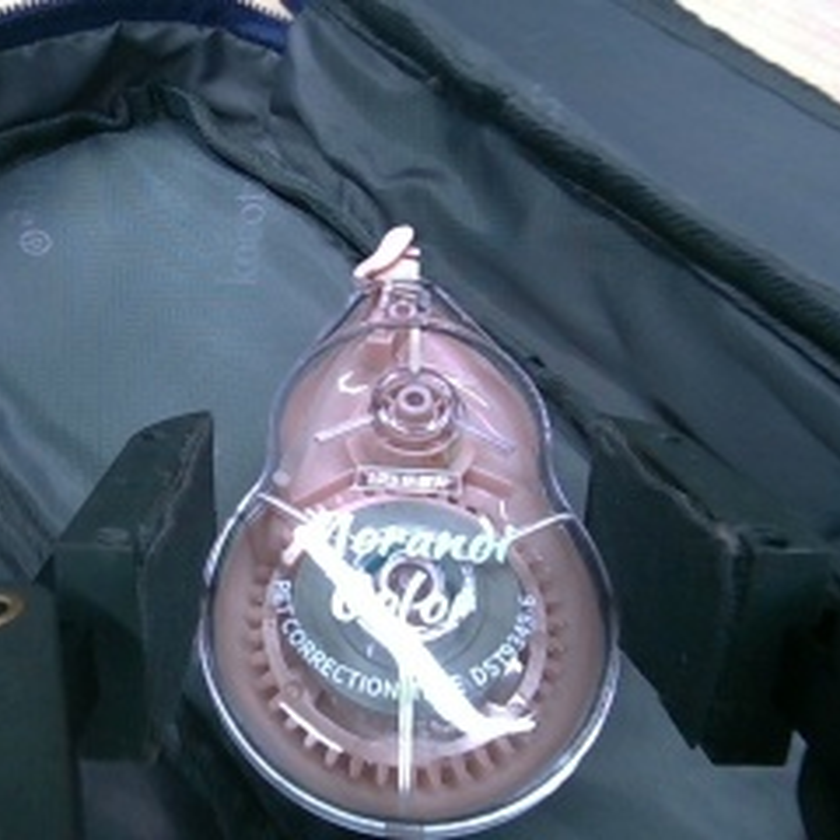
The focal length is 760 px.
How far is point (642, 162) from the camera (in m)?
0.140
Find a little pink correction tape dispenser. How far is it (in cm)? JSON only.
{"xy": [411, 656], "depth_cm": 7.8}
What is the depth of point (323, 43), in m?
0.177
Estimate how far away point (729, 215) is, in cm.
13.3
